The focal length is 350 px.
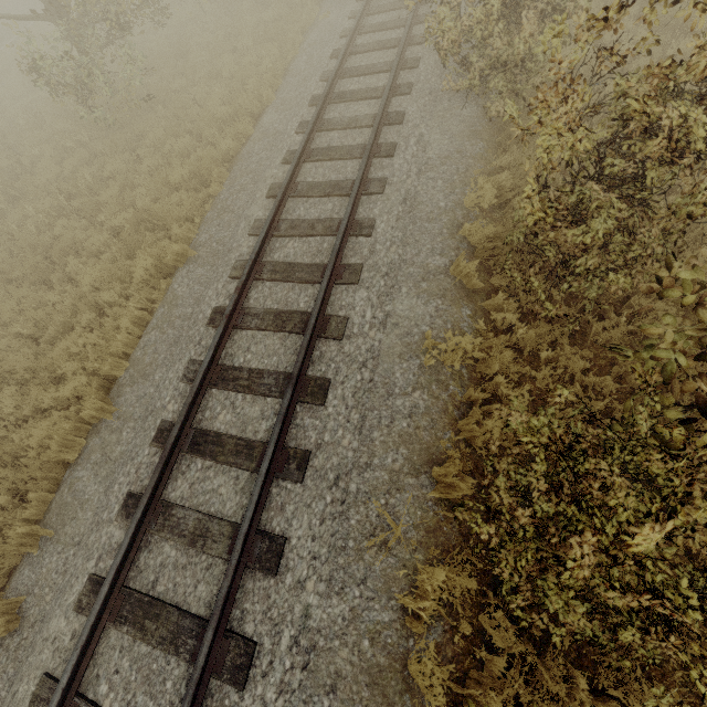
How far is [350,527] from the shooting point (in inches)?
169

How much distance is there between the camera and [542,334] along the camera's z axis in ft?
16.7

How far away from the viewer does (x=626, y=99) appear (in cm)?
267

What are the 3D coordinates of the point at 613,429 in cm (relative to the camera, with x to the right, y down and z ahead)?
(233, 68, 316)

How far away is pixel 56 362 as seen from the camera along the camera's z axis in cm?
678

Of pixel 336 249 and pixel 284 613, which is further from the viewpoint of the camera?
pixel 336 249

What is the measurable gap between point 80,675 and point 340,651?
9.96 feet

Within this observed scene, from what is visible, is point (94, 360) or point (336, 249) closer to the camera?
point (336, 249)

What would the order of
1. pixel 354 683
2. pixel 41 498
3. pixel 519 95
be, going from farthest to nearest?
pixel 519 95
pixel 41 498
pixel 354 683

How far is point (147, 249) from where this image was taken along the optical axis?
25.3 feet

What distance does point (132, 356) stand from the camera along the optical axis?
650 cm

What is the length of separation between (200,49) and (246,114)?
6414mm

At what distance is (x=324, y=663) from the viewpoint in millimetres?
3754

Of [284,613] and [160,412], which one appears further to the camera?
[160,412]

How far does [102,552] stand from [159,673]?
5.53ft

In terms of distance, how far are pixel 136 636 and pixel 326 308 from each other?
4785 millimetres

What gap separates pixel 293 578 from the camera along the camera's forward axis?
160 inches

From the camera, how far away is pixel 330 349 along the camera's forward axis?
532cm

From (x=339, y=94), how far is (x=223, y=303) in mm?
6026

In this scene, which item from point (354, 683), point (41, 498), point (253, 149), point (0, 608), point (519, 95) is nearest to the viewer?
point (354, 683)

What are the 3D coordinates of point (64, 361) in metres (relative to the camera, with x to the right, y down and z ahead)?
(-5.68, 0.16, 6.95)

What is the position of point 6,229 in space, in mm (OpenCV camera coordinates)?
(-9467, -3387, 9633)

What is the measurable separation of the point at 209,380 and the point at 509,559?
4548 mm
